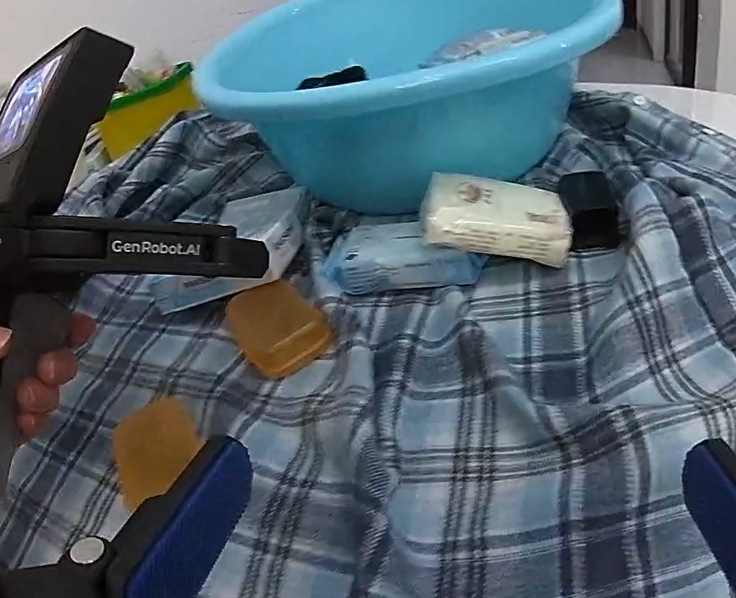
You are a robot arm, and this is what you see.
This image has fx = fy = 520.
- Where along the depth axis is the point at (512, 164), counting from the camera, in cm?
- Looks like 30.7 centimeters.
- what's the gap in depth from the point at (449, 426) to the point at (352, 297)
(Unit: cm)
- The point at (352, 297) is farther by 7.8 centimeters.
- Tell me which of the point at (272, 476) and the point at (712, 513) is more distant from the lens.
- The point at (272, 476) is deeper.
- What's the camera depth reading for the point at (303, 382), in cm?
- 24.8 centimeters.
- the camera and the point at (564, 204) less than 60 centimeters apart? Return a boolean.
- True
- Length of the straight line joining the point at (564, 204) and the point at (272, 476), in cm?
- Estimated: 20.6 centimeters.
